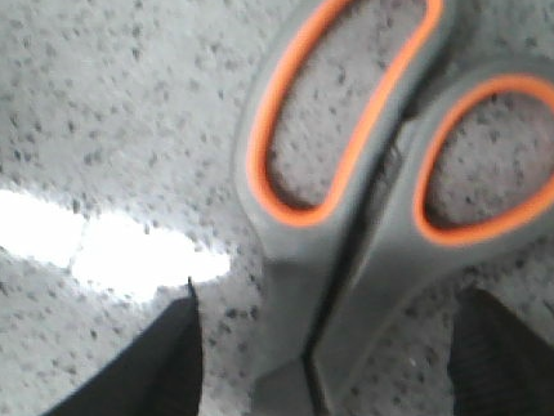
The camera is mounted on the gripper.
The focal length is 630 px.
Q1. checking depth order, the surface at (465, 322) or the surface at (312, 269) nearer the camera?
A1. Comparing how far the surface at (465, 322) and the surface at (312, 269) are from the camera, the nearer is the surface at (465, 322).

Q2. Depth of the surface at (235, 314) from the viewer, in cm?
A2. The z-distance from the camera to the surface at (235, 314) is 15.5 centimetres.

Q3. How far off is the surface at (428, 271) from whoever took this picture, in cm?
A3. The camera sees the surface at (428, 271) at a depth of 13.8 centimetres.

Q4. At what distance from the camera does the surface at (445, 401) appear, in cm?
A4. Along the camera's viewing axis, the surface at (445, 401) is 15.1 centimetres out.

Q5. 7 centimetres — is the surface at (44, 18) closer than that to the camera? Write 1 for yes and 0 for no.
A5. 0

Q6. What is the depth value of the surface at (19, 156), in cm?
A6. The photo places the surface at (19, 156) at a depth of 15.8 centimetres.

